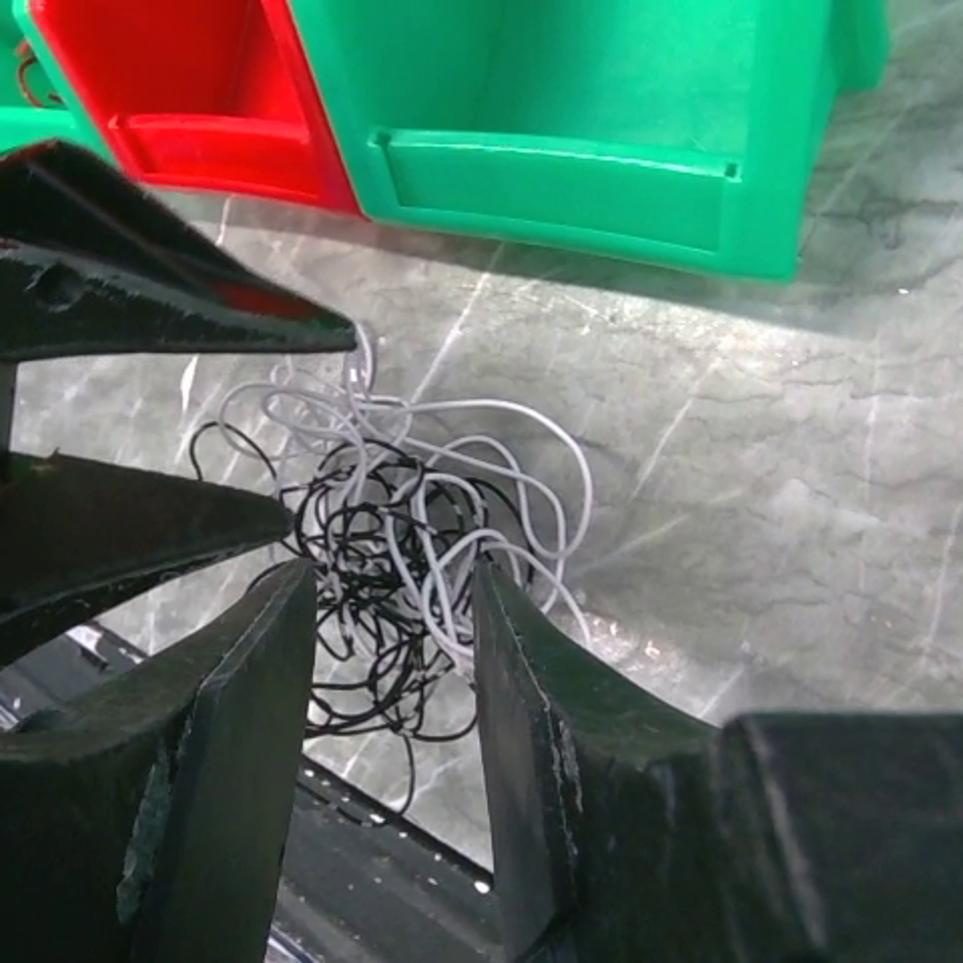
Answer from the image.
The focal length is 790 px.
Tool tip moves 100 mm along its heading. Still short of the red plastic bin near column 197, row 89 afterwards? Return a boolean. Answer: True
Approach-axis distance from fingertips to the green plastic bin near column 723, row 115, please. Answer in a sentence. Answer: Along where the gripper points, the separation between its tips and the green plastic bin near column 723, row 115 is 4.7 in.
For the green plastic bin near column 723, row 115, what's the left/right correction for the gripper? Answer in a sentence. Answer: The lateral offset of the green plastic bin near column 723, row 115 from the gripper fingertips is 3.2 in to the right.
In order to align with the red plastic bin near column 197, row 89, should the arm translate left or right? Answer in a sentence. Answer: The red plastic bin near column 197, row 89 lies to the gripper's left.
